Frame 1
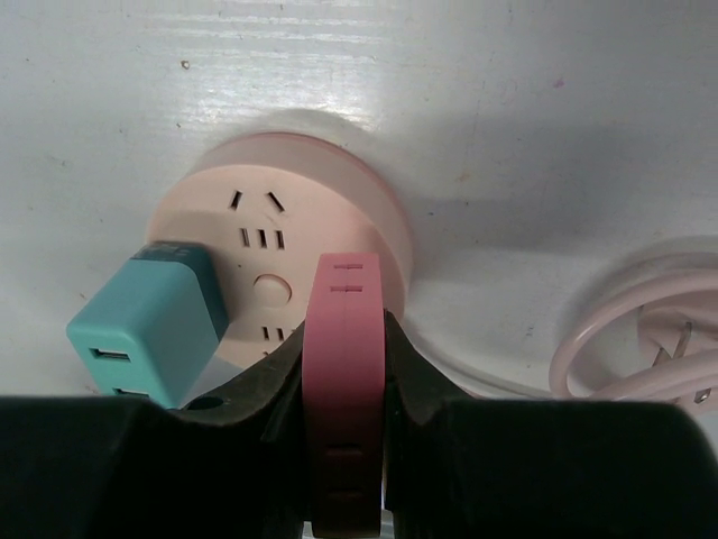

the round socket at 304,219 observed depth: 6 inches.
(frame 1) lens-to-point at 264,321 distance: 7 inches.
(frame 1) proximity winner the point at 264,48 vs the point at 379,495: The point at 379,495.
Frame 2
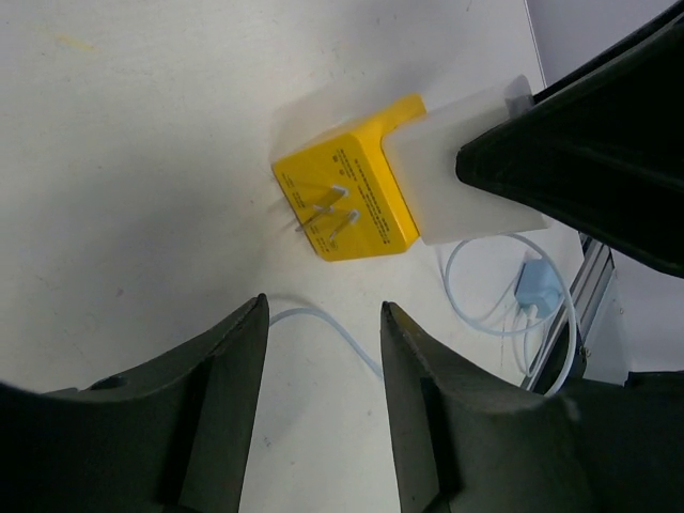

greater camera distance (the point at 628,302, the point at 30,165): The point at 628,302.
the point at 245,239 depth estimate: 8 inches.
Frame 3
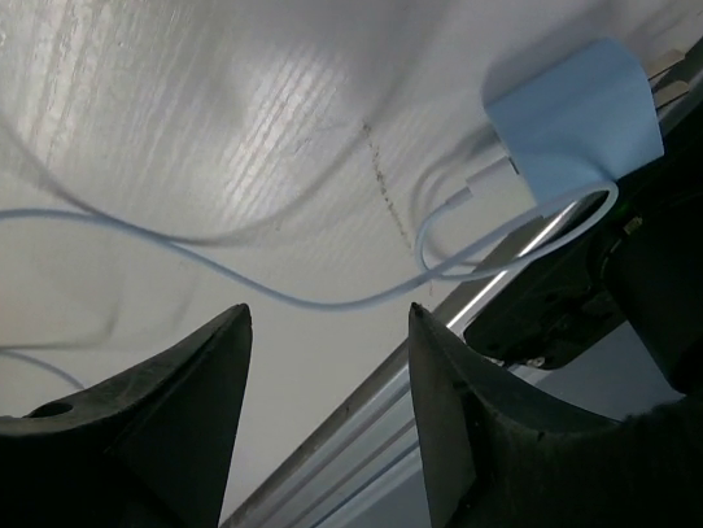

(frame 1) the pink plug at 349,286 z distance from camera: 5 inches.
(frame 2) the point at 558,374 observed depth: 17 inches.
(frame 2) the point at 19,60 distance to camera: 6 inches.
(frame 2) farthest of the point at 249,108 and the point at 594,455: The point at 249,108.
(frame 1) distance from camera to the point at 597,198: 6 inches.
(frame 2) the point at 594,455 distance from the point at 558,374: 19 inches.
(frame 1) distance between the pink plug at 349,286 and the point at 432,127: 3 inches.
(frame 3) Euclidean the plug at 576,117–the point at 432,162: 2 inches.
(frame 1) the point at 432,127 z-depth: 6 inches.
